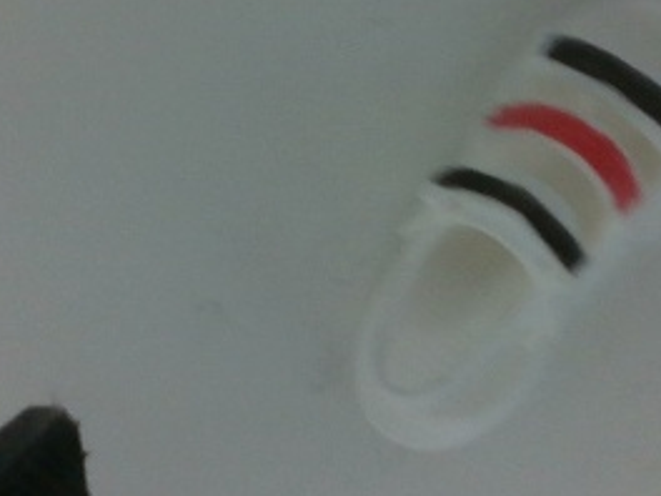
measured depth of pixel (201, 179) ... 34 cm.
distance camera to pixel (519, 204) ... 26 cm.
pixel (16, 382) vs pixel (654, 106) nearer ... Pixel (654, 106).
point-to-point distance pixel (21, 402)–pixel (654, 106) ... 20 cm.
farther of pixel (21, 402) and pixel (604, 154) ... Pixel (21, 402).
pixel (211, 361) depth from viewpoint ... 33 cm.
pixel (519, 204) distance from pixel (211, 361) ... 11 cm.
